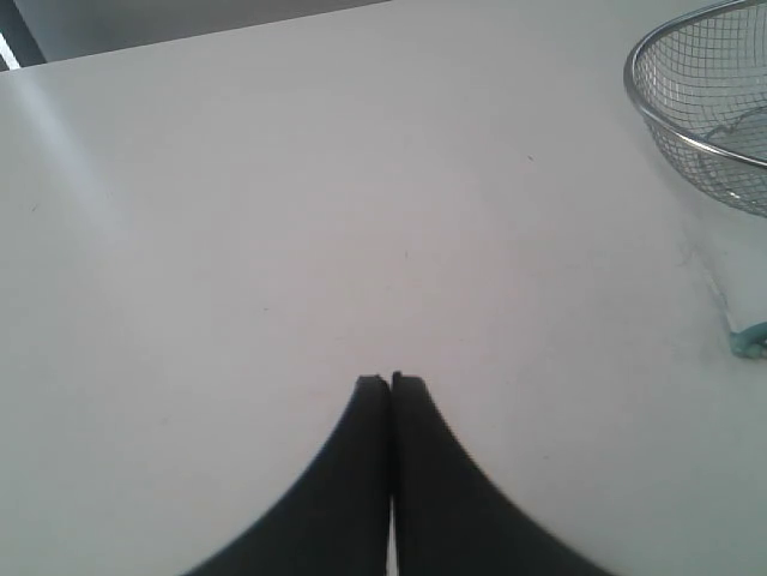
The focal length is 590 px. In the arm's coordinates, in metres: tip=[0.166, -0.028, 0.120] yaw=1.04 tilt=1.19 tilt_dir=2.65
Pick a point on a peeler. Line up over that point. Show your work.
Peeler: pixel (752, 341)
Going straight down, the gripper lands: below the picture
Gap right in the picture ≈ 0.154 m
Gap up in the picture ≈ 0.109 m
Picture right, in the arm's axes = (cos(yaw), sin(yaw)) = (cos(1.04), sin(1.04)) = (0.506, 0.862)
Picture up, in the arm's axes = (-sin(yaw), cos(yaw)) = (-0.862, 0.506)
Move = gap right * picture right + gap up * picture up = 0.154 * (0.506, 0.862) + 0.109 * (-0.862, 0.506) = (-0.016, 0.188) m
Goal = tip + move = (0.166, -0.028) + (-0.016, 0.188) = (0.150, 0.160) m
Length of the move = sqrt((-0.016)^2 + 0.188^2) = 0.189 m
Lined up before moving (within 0.02 m)? 0.189 >= 0.02, so no
